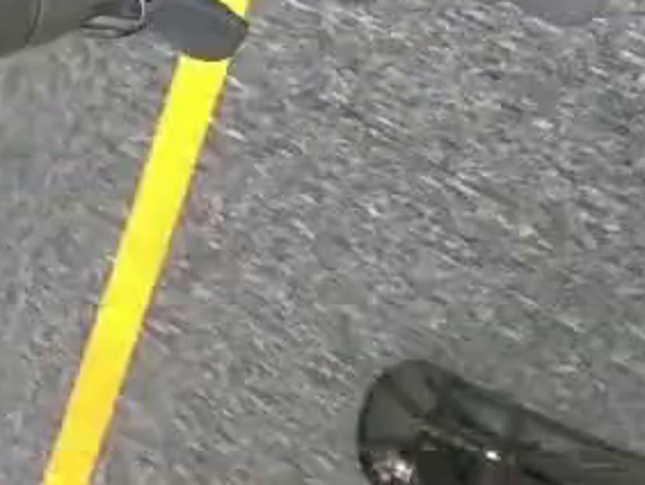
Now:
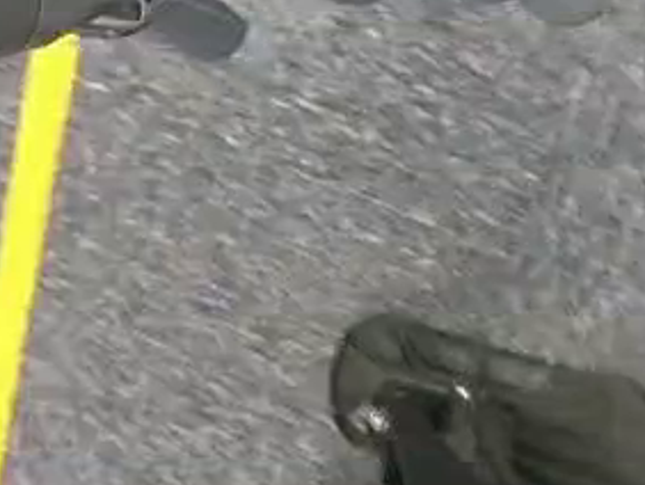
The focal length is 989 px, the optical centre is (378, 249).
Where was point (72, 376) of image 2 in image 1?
[168, 423]
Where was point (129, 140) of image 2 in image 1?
[261, 195]
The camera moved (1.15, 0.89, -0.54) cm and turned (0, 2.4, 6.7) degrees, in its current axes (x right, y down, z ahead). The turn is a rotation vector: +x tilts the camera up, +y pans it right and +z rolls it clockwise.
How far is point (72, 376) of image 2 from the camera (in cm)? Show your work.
In image 1: (168, 423)
Lens distortion: small
Corrected for the turn = (168, 423) rotated by (0, -2.4, -6.7) degrees = (146, 451)
Parallax in y = 451 - 376 = 75 px
Pixels from centre = 451 - 249 = 202 px
Depth = (focal length * move down - pixels from centre * move ahead) / parallax = (989 * 0.89 - 202 * (-0.54)) / 75 = (880.21 - (-109.08)) / 75 = 989.29 / 75 = 13.2 cm
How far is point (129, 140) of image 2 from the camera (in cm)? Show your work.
In image 1: (261, 195)
Lens distortion: small
Corrected for the turn = (261, 195) rotated by (0, -2.4, -6.7) degrees = (213, 211)
Parallax in x = 213 - 129 = 84 px
Pixels from centre = 213 - 378 = -165 px
Depth = (focal length * move right - pixels from centre * move ahead) / parallax = (989 * 1.15 - (-165) * (-0.54)) / 84 = (1137.35 - 89.1) / 84 = 1048.25 / 84 = 12.5 cm
